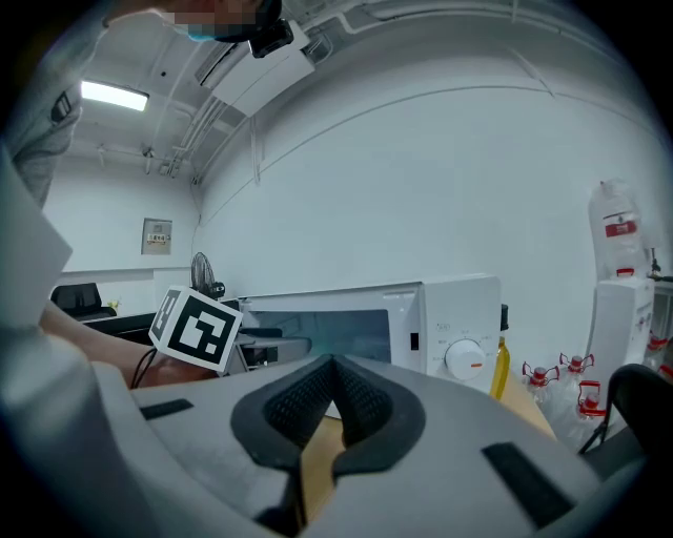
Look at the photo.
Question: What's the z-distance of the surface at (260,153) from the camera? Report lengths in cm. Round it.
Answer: Somewhere near 125 centimetres.

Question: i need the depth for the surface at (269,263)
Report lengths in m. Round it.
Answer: Depth: 1.17 metres.

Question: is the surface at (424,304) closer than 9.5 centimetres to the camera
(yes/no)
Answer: No

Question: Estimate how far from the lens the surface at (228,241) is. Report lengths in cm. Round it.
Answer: Around 149 centimetres.

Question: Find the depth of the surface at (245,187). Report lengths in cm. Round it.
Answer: Its depth is about 133 centimetres.

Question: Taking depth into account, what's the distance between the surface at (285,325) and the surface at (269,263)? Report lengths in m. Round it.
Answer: My estimate is 0.85 metres.

